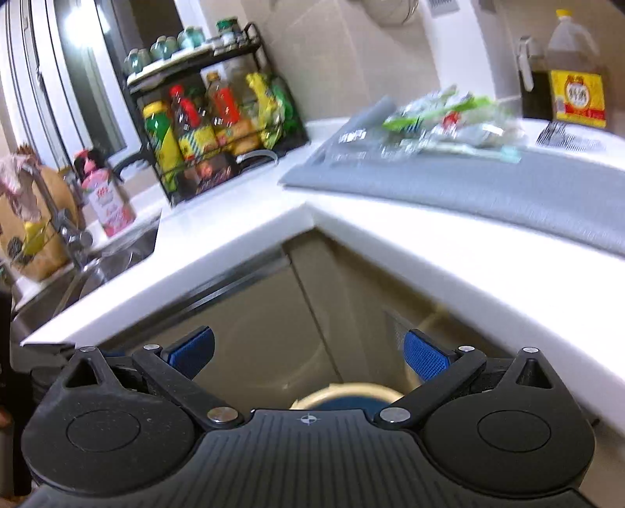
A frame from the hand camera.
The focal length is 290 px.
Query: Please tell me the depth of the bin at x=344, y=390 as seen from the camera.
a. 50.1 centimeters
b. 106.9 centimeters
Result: a
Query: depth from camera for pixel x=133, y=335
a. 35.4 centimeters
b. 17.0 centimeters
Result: a
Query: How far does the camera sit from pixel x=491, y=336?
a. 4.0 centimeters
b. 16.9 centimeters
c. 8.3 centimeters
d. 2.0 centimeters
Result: b
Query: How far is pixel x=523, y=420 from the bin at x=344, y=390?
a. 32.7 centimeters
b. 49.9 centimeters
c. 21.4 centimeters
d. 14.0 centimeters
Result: b
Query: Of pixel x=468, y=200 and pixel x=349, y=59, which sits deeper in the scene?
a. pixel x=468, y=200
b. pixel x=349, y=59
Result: b
